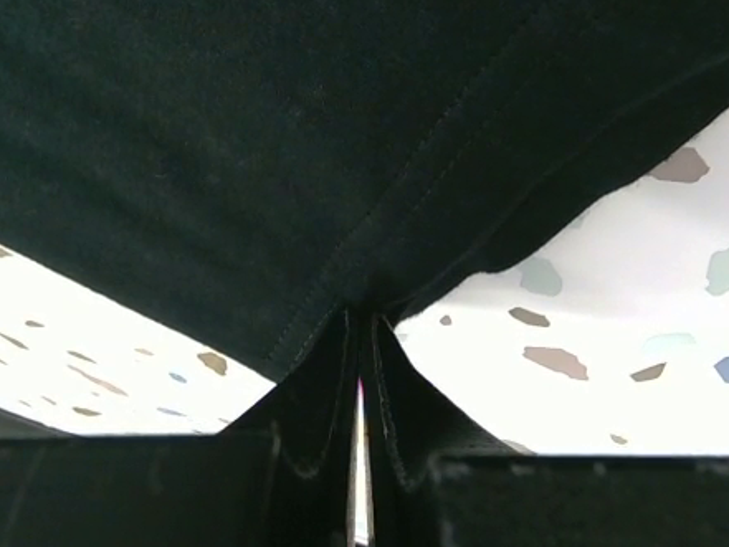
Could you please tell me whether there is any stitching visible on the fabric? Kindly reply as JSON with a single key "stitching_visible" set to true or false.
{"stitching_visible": true}
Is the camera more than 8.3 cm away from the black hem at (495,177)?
yep
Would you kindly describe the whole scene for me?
A dark piece of fabric lies across a white surface dotted with brown, grey and bluish chips. The dark fingers of a gripper reach in from the bottom of the view and meet the edge of the fabric.
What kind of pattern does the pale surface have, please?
Scattered terrazzo-style flecks
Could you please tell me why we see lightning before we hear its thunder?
Light travels much faster through air than sound does.
